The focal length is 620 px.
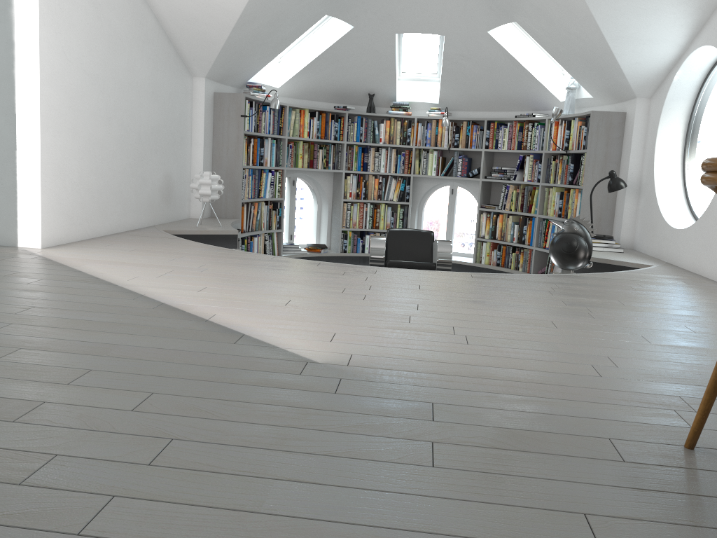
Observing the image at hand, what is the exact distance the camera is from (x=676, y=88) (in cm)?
556

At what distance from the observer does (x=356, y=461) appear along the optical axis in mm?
1413

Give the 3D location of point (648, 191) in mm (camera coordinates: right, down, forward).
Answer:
(2755, -558, 5891)

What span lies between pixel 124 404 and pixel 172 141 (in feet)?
15.8

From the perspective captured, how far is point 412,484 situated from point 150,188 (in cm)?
489

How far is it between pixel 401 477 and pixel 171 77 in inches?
213

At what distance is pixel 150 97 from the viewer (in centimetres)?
553

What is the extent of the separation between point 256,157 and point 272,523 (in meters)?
6.37

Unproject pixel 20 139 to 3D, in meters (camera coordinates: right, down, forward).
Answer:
(-2.19, -0.72, 4.02)

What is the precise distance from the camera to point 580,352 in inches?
95.2

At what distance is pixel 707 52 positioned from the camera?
5119 mm

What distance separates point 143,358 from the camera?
80.3 inches

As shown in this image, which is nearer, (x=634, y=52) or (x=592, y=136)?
(x=634, y=52)

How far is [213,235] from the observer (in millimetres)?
5696

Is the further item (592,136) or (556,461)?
(592,136)

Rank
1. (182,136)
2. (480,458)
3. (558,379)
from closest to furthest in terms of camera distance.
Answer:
(480,458), (558,379), (182,136)

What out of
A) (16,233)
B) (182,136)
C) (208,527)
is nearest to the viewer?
(208,527)

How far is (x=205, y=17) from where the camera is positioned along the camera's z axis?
18.0 ft

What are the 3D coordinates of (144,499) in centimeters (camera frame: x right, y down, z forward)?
(-42, 49, 121)

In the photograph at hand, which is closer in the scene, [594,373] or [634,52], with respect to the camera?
[594,373]

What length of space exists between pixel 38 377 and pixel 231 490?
2.90 feet

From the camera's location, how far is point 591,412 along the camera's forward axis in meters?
1.80

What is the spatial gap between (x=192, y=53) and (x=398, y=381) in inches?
197
